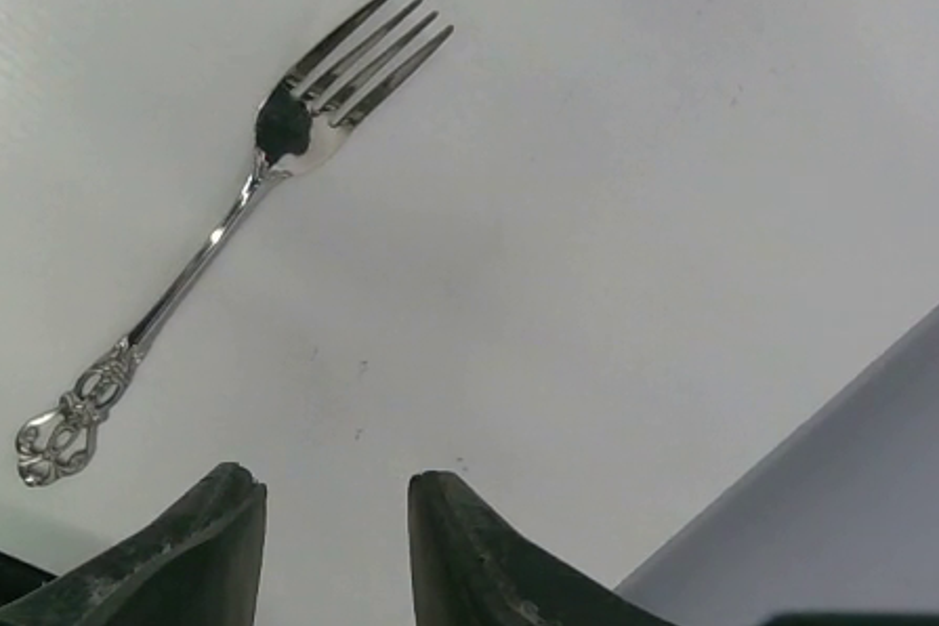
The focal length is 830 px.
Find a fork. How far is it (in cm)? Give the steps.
Pixel: (314, 110)
Edges: (17, 469), (413, 0)
Apparent size = √((413 - 17)² + (469 - 0)²) = 614 px
Real size ≈ 19.9 cm
Depth = focal length × real size / apparent size = 830 × 19.9 / 614 = 26.9 cm
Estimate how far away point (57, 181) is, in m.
0.241
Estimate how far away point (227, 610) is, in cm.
11.1
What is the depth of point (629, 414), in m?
0.338
